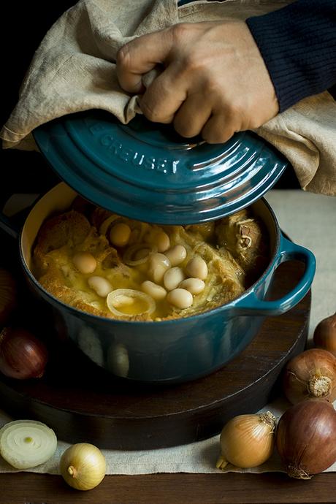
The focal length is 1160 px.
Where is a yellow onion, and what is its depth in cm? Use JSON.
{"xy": [247, 440], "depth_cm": 100.6}
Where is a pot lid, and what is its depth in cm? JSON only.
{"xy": [156, 167], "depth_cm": 97.8}
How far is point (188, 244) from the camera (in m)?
1.08
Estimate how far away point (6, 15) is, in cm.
121.0
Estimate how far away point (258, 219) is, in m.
1.10
